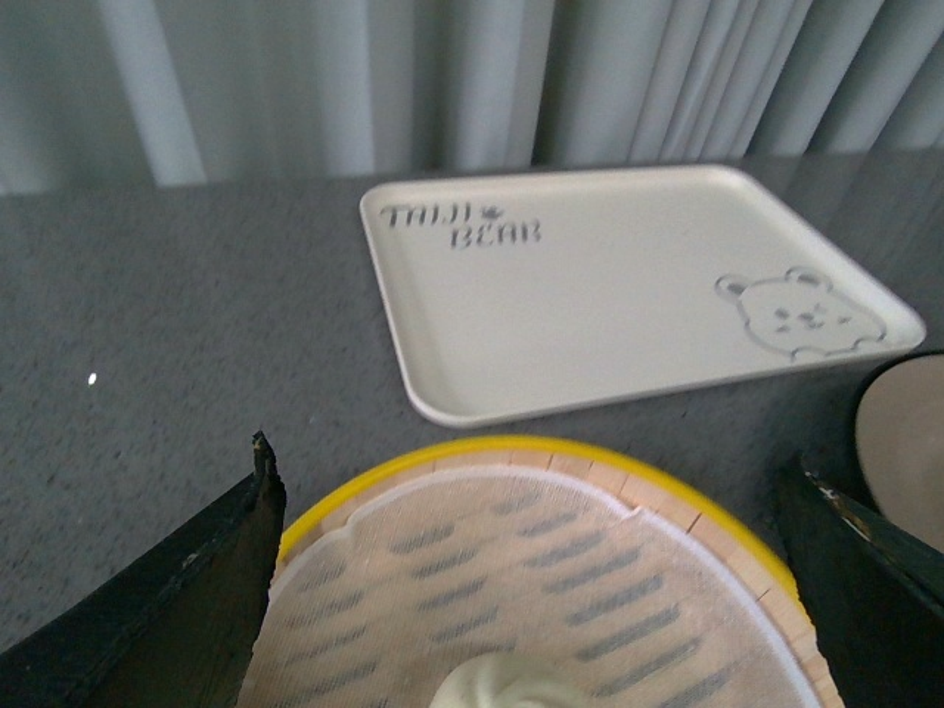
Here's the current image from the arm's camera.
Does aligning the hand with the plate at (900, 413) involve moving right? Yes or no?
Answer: Yes
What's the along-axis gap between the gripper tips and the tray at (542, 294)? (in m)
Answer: 0.326
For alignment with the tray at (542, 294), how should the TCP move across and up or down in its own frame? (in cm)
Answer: right: 4.4; down: 10.5
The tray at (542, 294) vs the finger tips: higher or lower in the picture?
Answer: Higher
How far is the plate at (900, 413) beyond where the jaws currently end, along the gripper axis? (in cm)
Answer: 18.4
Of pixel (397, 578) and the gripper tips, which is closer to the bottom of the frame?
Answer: Pixel (397, 578)
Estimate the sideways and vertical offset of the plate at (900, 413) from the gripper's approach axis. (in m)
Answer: right: 0.226; down: 0.114
